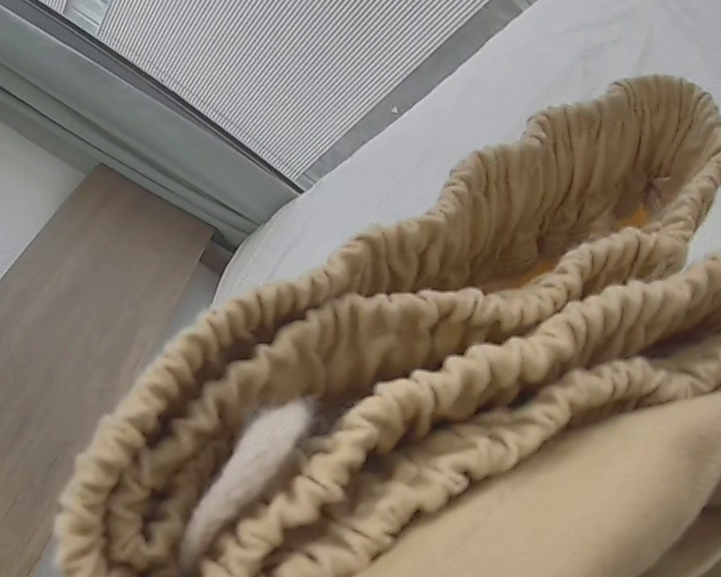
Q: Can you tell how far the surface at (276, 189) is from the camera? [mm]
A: 1200 mm
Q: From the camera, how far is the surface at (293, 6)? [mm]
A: 929 mm
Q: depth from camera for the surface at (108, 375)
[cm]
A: 92.8 cm
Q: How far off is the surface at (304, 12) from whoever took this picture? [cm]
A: 93.9 cm
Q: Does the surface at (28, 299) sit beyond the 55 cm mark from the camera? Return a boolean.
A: true
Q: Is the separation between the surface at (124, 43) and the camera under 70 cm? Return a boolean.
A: false
